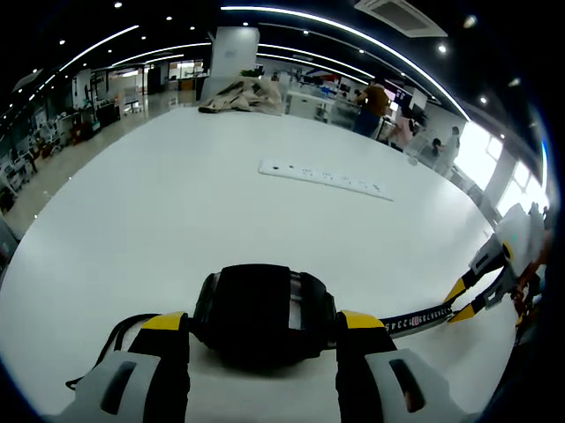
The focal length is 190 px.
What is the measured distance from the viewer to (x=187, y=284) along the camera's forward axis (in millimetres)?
158

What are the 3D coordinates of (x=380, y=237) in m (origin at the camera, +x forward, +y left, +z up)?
(0.253, -0.168, -0.022)

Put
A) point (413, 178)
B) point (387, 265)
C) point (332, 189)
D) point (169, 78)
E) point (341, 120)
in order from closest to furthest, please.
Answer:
point (387, 265)
point (332, 189)
point (413, 178)
point (341, 120)
point (169, 78)

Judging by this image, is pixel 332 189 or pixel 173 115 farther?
pixel 173 115

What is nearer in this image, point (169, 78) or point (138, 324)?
point (138, 324)

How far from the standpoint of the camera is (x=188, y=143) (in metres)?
0.38

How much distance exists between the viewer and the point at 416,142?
2.02 metres

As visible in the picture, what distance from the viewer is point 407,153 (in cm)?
214.0

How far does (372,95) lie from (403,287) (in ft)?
9.63

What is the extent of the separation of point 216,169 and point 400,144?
2.99 meters

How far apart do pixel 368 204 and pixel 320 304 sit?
29.1cm

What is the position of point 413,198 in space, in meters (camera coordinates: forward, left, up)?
(0.395, -0.380, 0.065)

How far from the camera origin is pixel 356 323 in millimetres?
82

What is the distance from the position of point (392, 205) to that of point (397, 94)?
142.43 inches

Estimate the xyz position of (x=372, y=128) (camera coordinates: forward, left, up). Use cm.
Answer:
(230.1, -153.4, 145.0)

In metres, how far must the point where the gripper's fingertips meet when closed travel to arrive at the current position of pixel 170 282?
0.11

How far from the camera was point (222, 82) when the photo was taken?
799mm

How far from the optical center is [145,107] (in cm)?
334.3

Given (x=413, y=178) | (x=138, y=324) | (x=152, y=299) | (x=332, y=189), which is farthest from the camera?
(x=413, y=178)

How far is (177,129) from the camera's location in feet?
1.46

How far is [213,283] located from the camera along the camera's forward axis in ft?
0.28

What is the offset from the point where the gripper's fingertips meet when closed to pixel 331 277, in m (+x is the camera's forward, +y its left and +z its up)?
(0.075, -0.061, 0.000)

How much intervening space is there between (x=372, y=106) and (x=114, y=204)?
9.944 ft

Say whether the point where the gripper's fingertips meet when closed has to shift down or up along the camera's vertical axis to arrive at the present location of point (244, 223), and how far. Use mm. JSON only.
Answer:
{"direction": "up", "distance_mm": 58}

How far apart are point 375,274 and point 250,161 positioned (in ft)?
0.95

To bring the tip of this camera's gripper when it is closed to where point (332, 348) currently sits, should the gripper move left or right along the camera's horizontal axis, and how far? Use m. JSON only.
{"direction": "right", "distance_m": 0.050}
